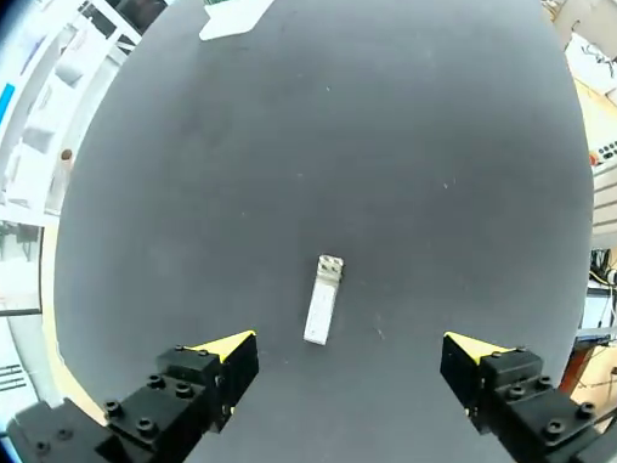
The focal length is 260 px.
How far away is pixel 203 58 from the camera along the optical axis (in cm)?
23.4

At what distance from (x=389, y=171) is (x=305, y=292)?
0.099 m

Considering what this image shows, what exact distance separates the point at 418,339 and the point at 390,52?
23.6cm

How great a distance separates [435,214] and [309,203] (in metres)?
0.086

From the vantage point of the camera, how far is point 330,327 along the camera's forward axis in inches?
6.27

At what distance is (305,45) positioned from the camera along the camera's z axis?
0.661ft

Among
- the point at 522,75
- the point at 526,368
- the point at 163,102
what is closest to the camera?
the point at 526,368

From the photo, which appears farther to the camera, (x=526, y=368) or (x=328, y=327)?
(x=328, y=327)

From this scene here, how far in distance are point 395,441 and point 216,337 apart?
15.8 cm

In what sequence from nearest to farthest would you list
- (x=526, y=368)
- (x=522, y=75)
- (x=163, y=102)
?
(x=526, y=368), (x=522, y=75), (x=163, y=102)

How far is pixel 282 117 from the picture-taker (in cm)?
19.2

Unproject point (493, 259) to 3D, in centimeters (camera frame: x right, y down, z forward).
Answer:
(12.4, 1.8, 13.9)

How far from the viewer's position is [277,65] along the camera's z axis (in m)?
0.204

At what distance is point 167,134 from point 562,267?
38.0cm

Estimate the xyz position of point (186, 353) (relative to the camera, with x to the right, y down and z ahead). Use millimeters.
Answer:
(-43, 40, 73)

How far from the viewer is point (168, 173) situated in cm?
21.3

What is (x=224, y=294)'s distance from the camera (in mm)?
181

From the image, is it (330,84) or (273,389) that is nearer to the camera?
(273,389)

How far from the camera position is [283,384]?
6.34 inches

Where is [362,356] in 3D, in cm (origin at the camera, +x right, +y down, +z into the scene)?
(3.4, 8.3, 15.1)

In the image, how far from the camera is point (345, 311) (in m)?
0.159

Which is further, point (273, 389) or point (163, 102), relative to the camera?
point (163, 102)

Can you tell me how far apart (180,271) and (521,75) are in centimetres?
36.3
